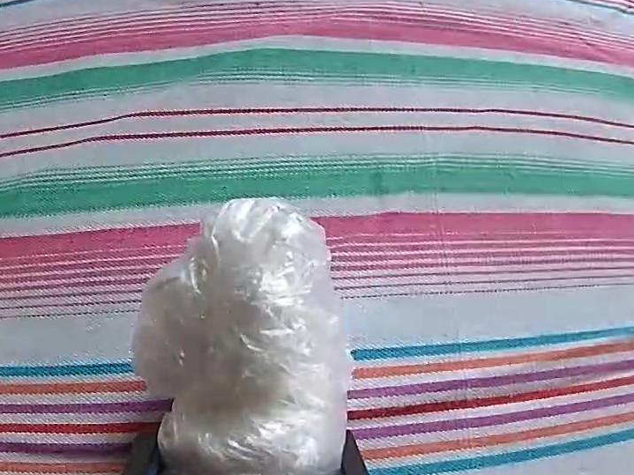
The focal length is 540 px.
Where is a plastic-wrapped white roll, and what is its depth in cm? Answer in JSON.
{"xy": [237, 336], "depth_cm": 9.6}
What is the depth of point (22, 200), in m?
0.15
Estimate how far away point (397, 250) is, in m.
0.14
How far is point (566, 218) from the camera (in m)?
0.15
